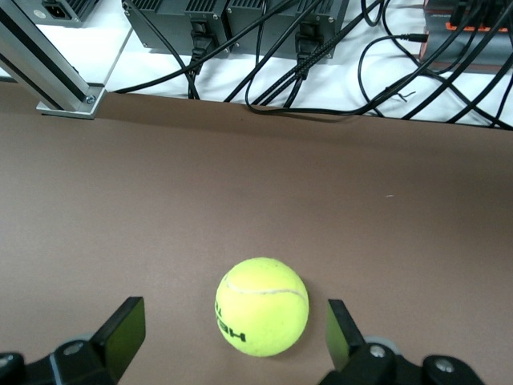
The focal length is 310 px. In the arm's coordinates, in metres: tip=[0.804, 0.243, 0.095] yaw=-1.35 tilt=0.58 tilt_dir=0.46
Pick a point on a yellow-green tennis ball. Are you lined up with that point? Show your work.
Yellow-green tennis ball: at (260, 296)
Where the gripper would land: (249, 311)
Error right in the picture ~ 0.008 m
Error up in the picture ~ 0.009 m
Picture right, in the arm's axes = (cos(yaw), sin(yaw)) = (cos(-1.35), sin(-1.35)) = (0.219, -0.976)
Picture up, in the arm's axes = (-sin(yaw), cos(yaw)) = (0.976, 0.219)
Move = error right * picture right + error up * picture up = 0.008 * (0.219, -0.976) + 0.009 * (0.976, 0.219) = (0.011, -0.006) m
New position = tip + move = (0.804, 0.243) + (0.011, -0.006) = (0.815, 0.237) m
Length of the move = sqrt(0.011**2 + (-0.006)**2) = 0.013 m
Lined up (within 0.02 m)? 0.013 < 0.02, so yes
